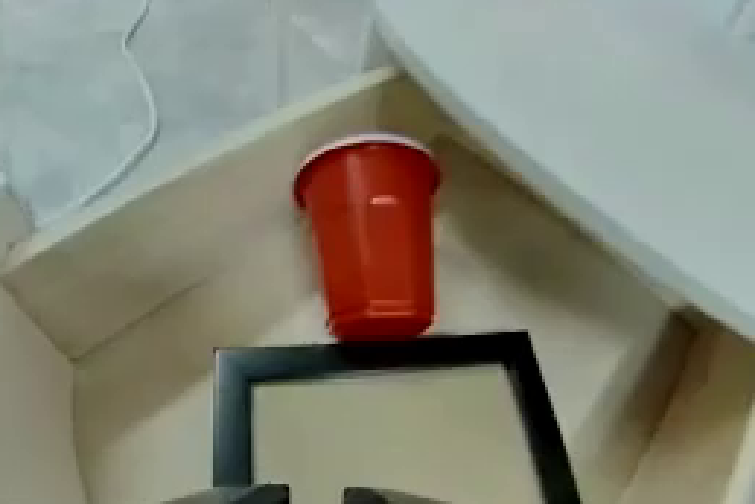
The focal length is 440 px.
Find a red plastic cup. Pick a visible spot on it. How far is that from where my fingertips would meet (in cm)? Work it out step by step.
Where the fingertips would meet: at (287, 481), depth ≈ 10.7 cm
Red plastic cup: at (365, 187), depth ≈ 19.4 cm
Forward = object depth - fingertip depth = 19.4 - 10.7 = 8.7 cm
Right of the fingertips ≈ 3.0 cm
Down from the fingertips ≈ -9.1 cm
Straight-line distance = √(forward² + right² + down²) = √(8.7² + 3.0² + (-9.1)²) = 12.9 cm
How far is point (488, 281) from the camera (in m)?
0.245
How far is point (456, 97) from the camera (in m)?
0.160
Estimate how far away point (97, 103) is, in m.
0.461
